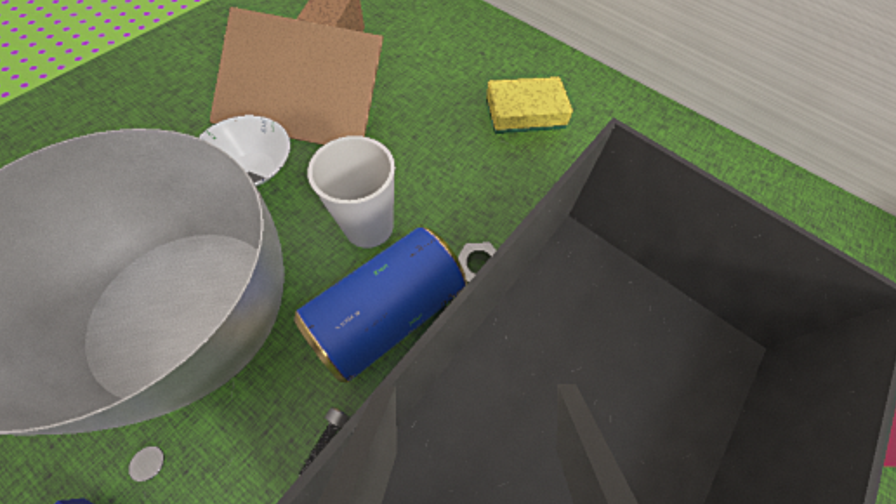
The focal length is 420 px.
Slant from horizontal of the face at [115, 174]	82°
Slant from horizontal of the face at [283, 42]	31°
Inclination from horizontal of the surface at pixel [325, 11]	0°
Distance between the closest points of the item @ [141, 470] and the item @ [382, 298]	12.1 cm
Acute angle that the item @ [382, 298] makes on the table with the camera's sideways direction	40°
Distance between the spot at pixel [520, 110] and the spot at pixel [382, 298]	26.3 cm
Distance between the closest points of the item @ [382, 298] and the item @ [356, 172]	2.3 cm
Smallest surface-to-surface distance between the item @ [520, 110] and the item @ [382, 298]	16.6 cm
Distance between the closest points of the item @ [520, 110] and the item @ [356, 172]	15.2 cm
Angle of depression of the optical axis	64°
